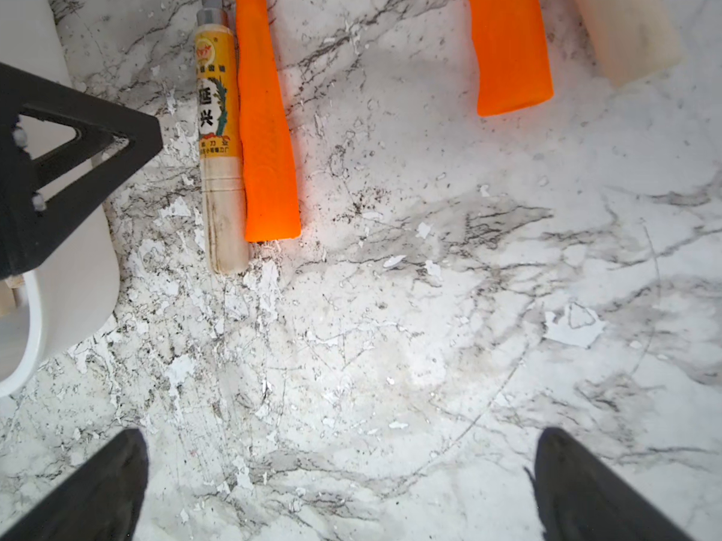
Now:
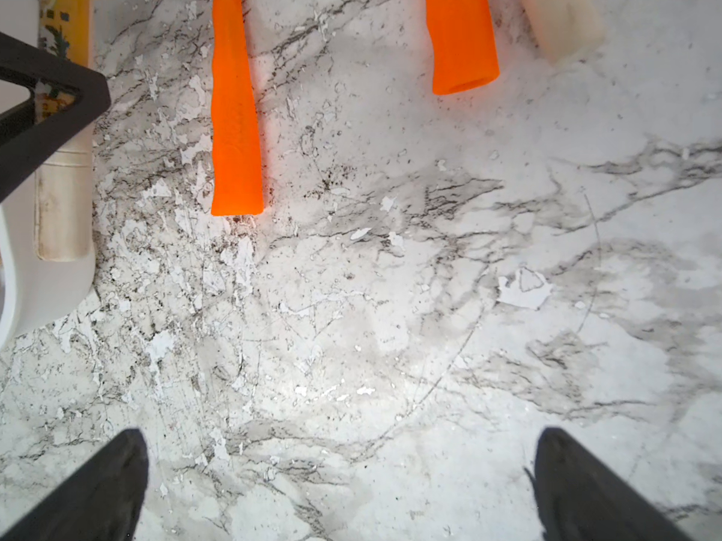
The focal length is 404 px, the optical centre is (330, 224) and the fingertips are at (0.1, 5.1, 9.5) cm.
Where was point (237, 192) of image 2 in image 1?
[271, 216]
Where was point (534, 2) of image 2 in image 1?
[598, 18]
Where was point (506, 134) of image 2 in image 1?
[556, 159]
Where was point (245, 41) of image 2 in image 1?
[272, 52]
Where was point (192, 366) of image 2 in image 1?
[213, 392]
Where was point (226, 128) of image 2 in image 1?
[257, 147]
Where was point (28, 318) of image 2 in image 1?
[53, 345]
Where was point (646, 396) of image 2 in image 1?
[706, 444]
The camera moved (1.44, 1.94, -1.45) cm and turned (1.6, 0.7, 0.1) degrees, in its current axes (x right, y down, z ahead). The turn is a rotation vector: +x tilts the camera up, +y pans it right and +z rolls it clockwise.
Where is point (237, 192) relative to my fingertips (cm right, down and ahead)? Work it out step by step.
Same point in image 1: (271, 216)
Lens distortion: small
With the camera's turn undone = (271, 216) rotated by (-1.6, -0.7, -0.1) degrees = (266, 227)
Disparity in y = 227 - 192 = 35 px
Pixels from centre = 227 - 224 = 3 px
Depth = (focal length · move down - pixels from centre · move ahead) / disparity = (404 · 1.94 - 3 · (-1.45)) / 35 = (783.76 - (-4.35)) / 35 = 788.11 / 35 = 22.5 cm
Right of the camera ≈ -5.1 cm
Down from the camera ≈ -1.6 cm
Offset = (right, down, depth) - fingertips = (-5.1, -1.6, 22.5) - (0.1, 5.1, 9.5) = (-5.2, -6.7, 13.0) cm
Is that point where the fingertips would close? no
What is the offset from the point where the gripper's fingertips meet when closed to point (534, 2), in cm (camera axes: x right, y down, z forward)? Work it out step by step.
Same point in image 1: (598, 18)
Lens distortion: small
With the camera's turn undone = (598, 18) rotated by (-1.6, -0.7, -0.1) degrees = (587, 33)
Disparity in x = 587 - 534 = 53 px
Pixels from centre = 587 - 330 = 257 px
Depth = (focal length · move right - pixels from centre · move ahead) / disparity = (404 · 1.44 - 257 · (-1.45)) / 53 = (581.76 - (-372.65)) / 53 = 954.41 / 53 = 18.0 cm
Right of the camera ≈ 9.1 cm
Down from the camera ≈ -9.2 cm
Offset = (right, down, depth) - fingertips = (9.1, -9.2, 18.0) - (0.1, 5.1, 9.5) = (9.0, -14.3, 8.5) cm
Is that point where the fingertips would close? no
